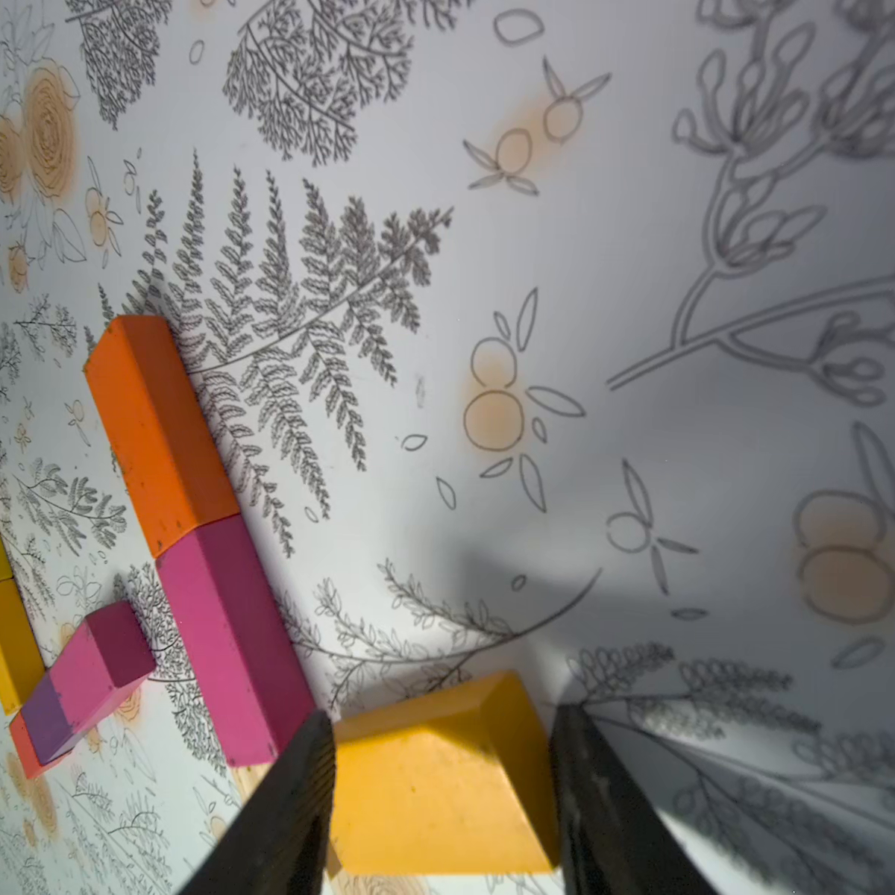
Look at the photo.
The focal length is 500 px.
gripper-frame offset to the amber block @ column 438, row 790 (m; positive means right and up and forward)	(-0.001, -0.011, -0.002)
